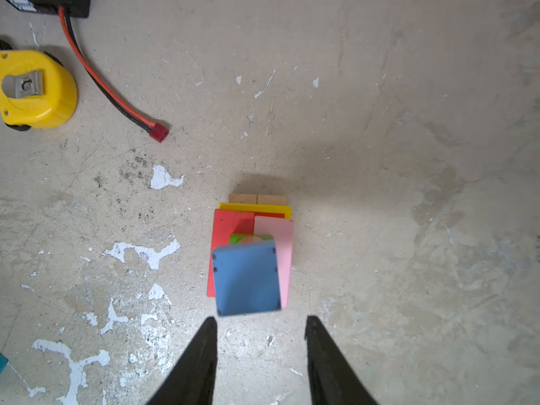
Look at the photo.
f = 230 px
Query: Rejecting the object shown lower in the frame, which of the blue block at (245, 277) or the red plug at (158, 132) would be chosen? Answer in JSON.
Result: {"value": "the red plug"}
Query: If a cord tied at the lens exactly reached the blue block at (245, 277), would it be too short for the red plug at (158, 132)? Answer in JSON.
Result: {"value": "yes"}
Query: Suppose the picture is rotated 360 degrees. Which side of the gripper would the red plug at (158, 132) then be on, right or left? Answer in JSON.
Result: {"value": "left"}
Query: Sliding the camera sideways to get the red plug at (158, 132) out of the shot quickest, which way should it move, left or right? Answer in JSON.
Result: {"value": "right"}
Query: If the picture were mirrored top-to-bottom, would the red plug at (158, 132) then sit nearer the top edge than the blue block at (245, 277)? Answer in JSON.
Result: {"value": "no"}
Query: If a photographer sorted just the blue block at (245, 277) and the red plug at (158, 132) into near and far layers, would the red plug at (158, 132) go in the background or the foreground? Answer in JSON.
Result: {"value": "the background"}
